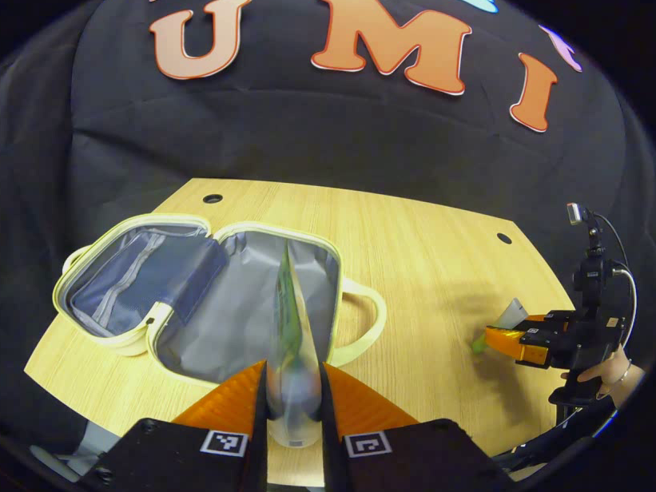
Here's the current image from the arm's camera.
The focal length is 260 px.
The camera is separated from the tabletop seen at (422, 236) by 0.614 m.
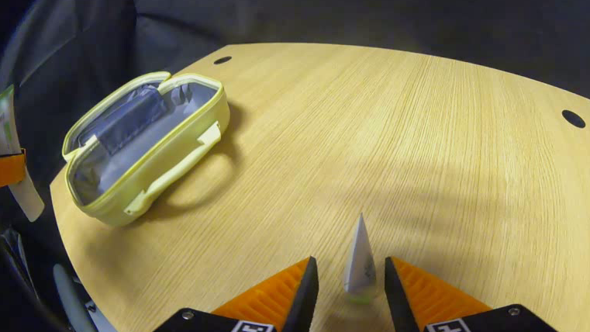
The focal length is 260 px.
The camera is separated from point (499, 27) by 0.281 m.
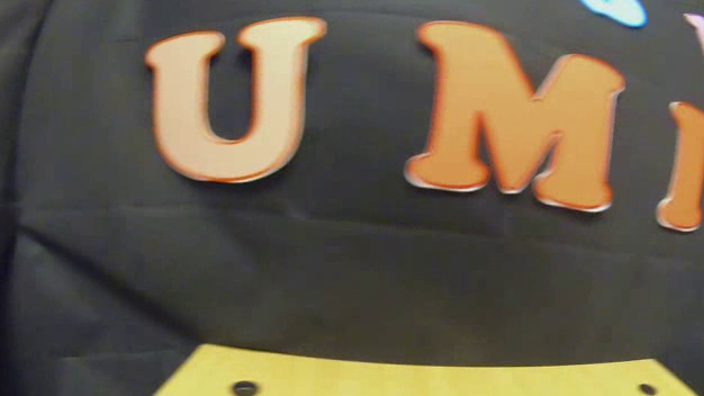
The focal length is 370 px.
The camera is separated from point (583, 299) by 0.601 m.
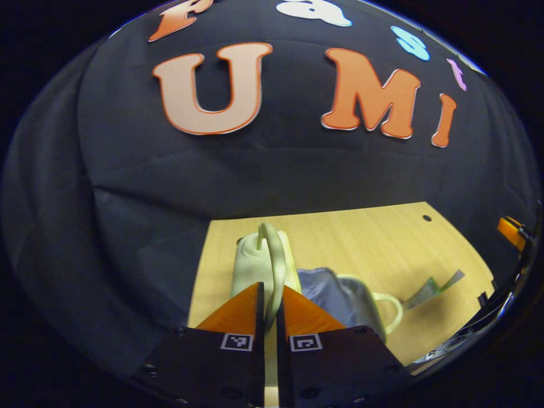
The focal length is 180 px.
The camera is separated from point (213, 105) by 0.246 m.
